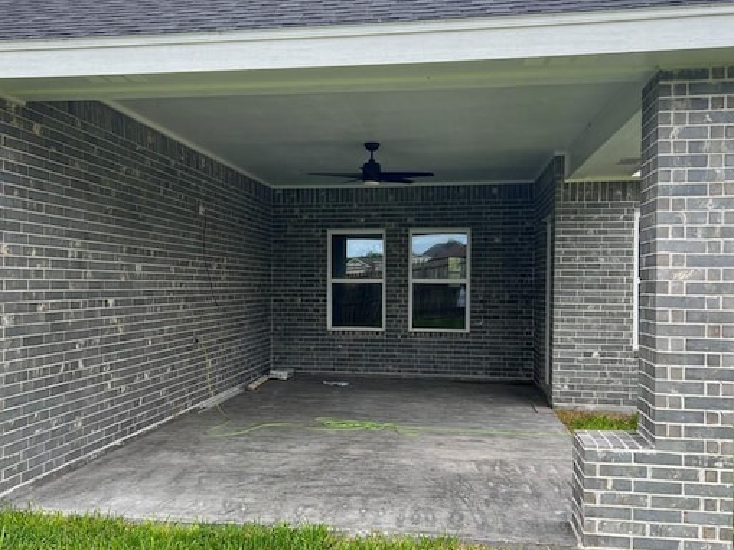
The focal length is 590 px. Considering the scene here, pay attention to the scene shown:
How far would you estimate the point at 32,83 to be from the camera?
12.4 ft

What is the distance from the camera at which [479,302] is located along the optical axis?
941 cm

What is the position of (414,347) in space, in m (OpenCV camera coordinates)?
(0.76, 1.17, 9.55)

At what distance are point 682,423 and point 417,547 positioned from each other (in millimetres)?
1600

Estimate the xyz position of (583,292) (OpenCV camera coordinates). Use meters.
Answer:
(2.55, 0.21, 7.12)

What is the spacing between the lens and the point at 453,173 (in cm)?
876

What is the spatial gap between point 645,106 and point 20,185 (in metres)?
4.12

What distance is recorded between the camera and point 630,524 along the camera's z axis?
3.26 m

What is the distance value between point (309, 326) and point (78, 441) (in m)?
5.33

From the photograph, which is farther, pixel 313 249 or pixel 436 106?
pixel 313 249

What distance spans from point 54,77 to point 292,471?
320 cm

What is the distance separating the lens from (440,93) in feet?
16.0

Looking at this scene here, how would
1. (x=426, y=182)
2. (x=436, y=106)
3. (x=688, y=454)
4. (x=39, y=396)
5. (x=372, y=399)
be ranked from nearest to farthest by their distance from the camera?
(x=688, y=454) < (x=39, y=396) < (x=436, y=106) < (x=372, y=399) < (x=426, y=182)

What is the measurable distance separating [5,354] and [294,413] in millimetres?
3458

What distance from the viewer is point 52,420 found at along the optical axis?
4.34 meters

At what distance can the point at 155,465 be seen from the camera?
4644 mm

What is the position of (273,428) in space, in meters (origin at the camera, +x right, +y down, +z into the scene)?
(-0.97, 1.58, 6.00)

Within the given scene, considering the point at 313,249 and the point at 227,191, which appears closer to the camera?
the point at 227,191

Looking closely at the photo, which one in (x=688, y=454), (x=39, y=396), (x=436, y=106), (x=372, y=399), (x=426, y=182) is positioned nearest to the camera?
(x=688, y=454)

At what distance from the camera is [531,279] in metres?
9.28

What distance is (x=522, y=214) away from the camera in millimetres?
9364

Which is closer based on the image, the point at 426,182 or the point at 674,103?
the point at 674,103

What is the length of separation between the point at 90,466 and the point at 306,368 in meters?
5.26
